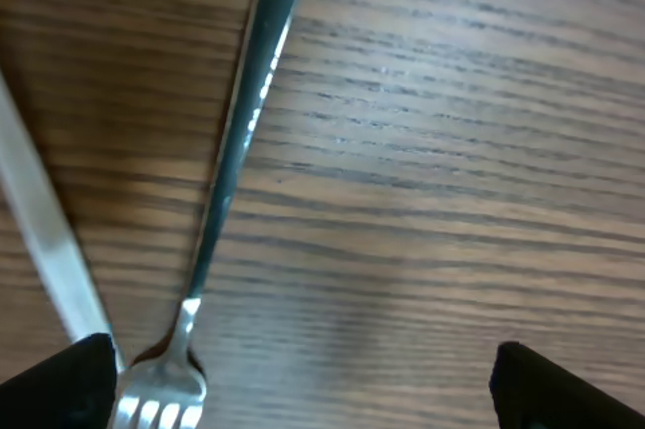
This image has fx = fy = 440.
[request] Which would survive longer if the image were gradually cropped from the right: the silver handle seen at (18,189) or the dark fork seen at (241,119)?
[reply] the silver handle
[request] Would shifting the silver handle seen at (18,189) to the left, in the camera's view, reduce its clearance from the dark fork seen at (241,119)?
[reply] no
[request] If a gradient fades the image to black at its bottom edge, which of the silver handle seen at (18,189) or the dark fork seen at (241,119) would be dimmed more?
[reply] the silver handle
